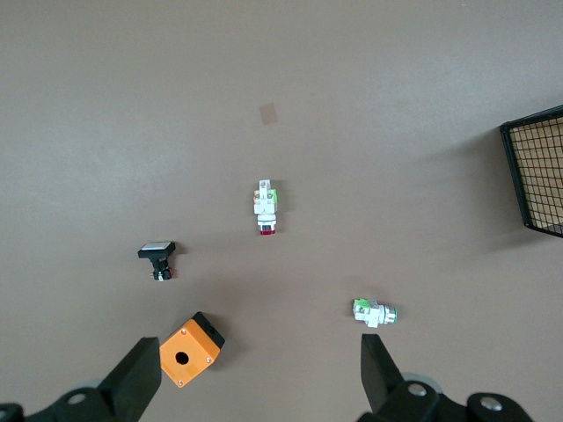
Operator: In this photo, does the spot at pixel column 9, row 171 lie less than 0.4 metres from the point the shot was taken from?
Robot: Nope
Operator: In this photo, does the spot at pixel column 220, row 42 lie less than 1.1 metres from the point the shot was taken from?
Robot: Yep
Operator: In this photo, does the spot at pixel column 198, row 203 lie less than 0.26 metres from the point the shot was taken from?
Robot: Nope
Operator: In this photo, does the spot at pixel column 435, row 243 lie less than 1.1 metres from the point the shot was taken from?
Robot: Yep
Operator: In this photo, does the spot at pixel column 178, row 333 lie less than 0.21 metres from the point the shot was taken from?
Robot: Nope
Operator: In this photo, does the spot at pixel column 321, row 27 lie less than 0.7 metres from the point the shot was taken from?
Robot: Yep
